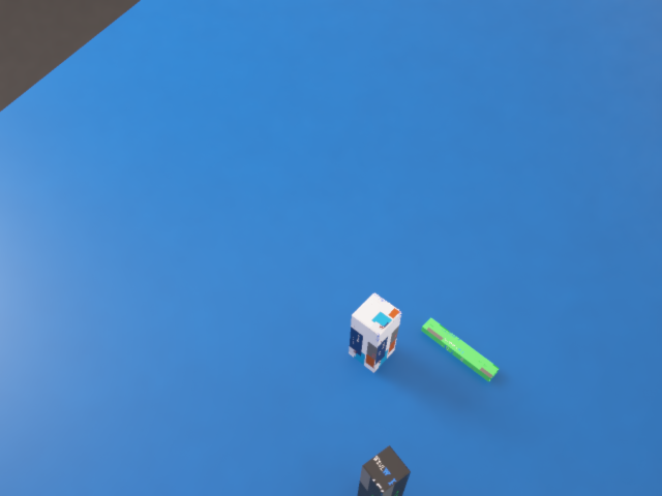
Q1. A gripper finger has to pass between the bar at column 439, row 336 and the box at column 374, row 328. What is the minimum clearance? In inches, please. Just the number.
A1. 1

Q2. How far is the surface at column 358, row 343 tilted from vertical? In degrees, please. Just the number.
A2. 0

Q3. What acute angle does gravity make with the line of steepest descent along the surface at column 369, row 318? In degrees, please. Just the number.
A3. 89

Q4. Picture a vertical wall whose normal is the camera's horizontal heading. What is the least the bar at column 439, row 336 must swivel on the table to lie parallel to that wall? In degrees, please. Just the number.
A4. 43

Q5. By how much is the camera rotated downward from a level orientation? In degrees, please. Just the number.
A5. 52

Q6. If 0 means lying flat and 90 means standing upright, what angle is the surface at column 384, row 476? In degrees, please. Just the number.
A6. 0

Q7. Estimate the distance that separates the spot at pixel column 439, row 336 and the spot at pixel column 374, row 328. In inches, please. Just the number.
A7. 3

